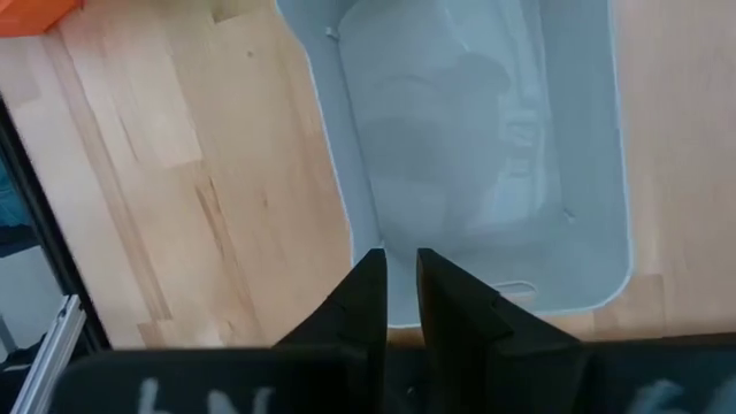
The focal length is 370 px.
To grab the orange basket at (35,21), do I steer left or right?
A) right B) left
B
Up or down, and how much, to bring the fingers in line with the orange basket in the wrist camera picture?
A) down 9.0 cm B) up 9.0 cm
B
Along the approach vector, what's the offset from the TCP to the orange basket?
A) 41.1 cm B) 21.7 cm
B
